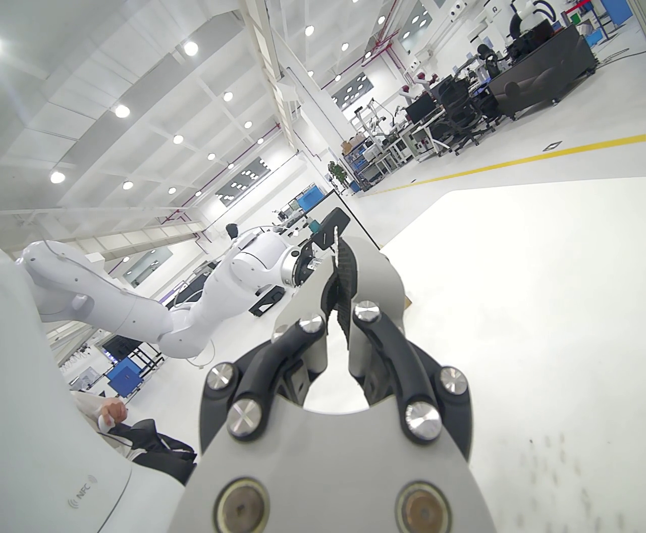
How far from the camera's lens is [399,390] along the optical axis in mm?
63

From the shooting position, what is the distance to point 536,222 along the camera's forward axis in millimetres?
339

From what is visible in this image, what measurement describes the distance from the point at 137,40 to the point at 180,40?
0.524m

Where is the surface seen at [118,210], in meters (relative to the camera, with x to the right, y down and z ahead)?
(-4.046, -0.851, 4.555)

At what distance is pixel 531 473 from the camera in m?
0.142

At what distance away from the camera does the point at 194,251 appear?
18.599ft

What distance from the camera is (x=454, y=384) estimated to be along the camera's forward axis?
0.066 m

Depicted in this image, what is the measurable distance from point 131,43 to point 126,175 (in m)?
2.322

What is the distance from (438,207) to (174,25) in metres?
3.644

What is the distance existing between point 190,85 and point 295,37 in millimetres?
1965

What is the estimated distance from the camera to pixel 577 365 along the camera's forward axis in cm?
17.3

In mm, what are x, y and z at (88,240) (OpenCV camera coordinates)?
(-4595, -254, 4419)

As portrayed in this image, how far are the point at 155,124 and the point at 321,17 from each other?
10.752ft

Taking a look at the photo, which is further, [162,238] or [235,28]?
[162,238]

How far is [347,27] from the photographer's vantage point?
4682 mm

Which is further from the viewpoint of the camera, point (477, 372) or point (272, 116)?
point (272, 116)

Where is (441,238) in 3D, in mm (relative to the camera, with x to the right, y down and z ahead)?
(257, -31, 510)

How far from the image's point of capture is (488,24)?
8.662ft

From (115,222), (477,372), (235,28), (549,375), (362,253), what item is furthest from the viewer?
(115,222)

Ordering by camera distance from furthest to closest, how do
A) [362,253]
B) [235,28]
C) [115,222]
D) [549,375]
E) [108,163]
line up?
1. [115,222]
2. [108,163]
3. [235,28]
4. [549,375]
5. [362,253]

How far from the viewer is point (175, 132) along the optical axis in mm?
4014

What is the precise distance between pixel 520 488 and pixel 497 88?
4.091 metres
